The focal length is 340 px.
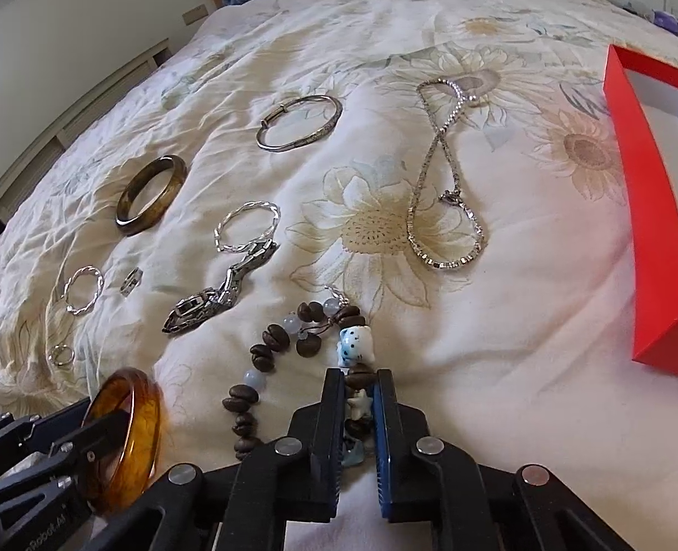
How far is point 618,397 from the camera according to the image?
7.6cm

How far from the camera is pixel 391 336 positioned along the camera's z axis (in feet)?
0.38

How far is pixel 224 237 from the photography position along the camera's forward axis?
0.18m

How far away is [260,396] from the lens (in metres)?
0.12

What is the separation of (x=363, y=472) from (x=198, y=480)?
0.173 ft

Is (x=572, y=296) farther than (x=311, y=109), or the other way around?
(x=311, y=109)

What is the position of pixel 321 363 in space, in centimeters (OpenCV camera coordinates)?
(-0.6, 3.2, 12.1)

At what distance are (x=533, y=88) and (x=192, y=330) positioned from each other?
256 millimetres

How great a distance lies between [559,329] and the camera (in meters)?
0.10

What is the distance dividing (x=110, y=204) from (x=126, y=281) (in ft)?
0.35

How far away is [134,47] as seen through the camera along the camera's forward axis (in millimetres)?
1351

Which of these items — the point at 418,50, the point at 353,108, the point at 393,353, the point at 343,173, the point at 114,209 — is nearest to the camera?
the point at 393,353

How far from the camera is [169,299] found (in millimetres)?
167

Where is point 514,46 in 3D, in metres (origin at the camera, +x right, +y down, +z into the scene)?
(0.162, -0.221, 0.240)

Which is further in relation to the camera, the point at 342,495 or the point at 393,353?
the point at 393,353

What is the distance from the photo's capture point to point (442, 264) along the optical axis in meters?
0.13

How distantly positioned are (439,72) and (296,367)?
0.791 feet
